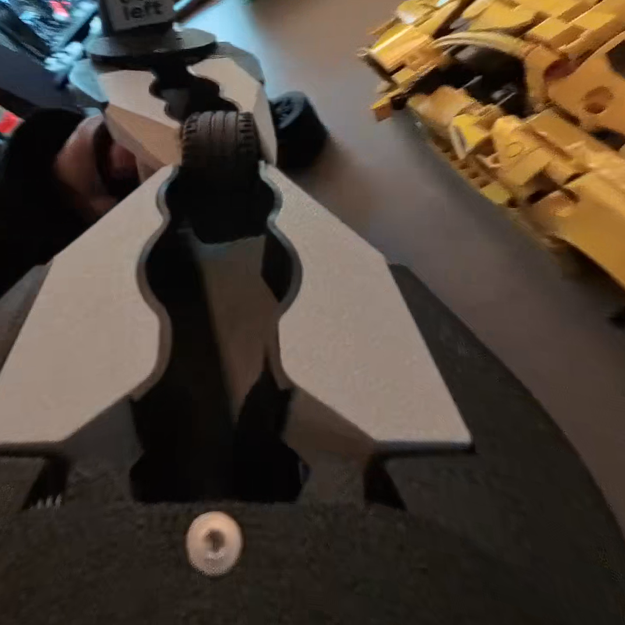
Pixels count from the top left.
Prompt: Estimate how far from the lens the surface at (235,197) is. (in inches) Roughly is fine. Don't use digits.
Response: Five inches.

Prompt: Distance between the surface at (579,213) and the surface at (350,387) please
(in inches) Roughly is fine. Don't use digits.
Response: Four inches.

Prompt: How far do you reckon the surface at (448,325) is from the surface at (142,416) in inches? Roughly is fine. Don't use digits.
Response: Two inches.

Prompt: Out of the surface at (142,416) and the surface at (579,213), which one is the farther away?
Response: The surface at (579,213).

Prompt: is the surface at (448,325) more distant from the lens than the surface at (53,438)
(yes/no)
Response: Yes.

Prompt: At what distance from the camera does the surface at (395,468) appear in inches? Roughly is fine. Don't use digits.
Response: Three inches.

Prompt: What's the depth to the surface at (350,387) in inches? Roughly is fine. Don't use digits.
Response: Three inches.

